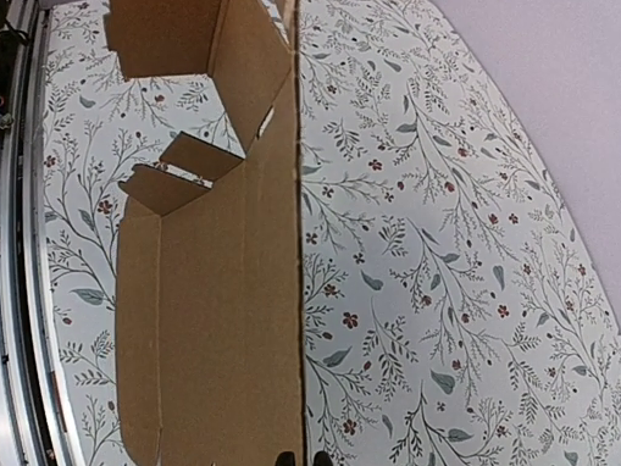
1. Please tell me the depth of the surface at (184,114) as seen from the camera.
The camera is 46.1cm from the surface at (184,114).
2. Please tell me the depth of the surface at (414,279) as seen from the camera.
The camera is 44.4cm from the surface at (414,279).
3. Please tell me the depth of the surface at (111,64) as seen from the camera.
The camera is 46.9cm from the surface at (111,64).
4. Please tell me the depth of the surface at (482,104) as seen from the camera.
The camera is 62.8cm from the surface at (482,104).
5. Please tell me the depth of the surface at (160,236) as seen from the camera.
The camera is 32.8cm from the surface at (160,236).
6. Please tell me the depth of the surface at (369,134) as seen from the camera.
The camera is 52.1cm from the surface at (369,134).
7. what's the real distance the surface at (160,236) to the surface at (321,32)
Just about 43.7cm.
